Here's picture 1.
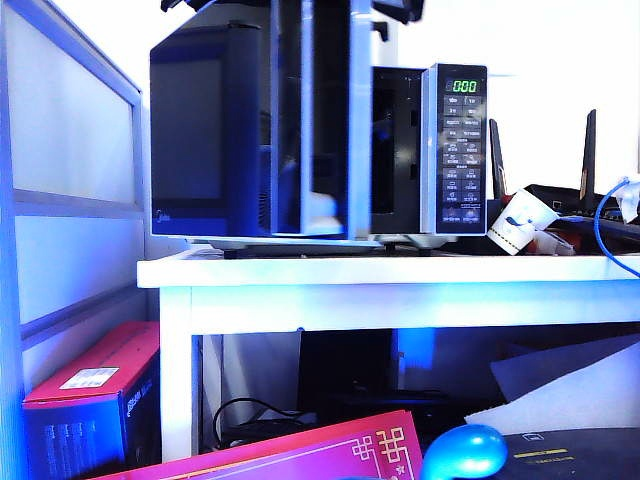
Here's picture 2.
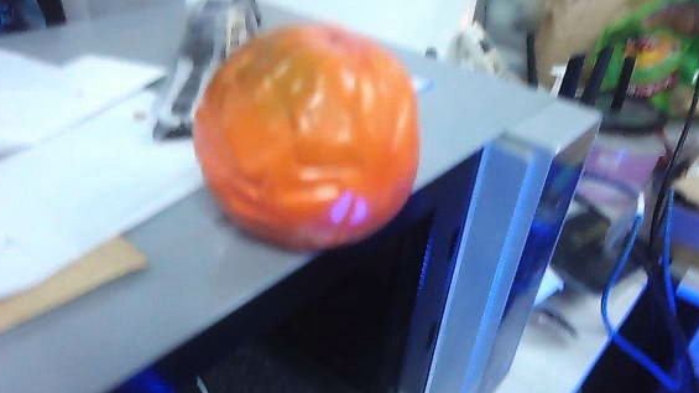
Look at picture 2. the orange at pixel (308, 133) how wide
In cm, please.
7.4
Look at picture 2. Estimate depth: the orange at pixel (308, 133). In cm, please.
16.2
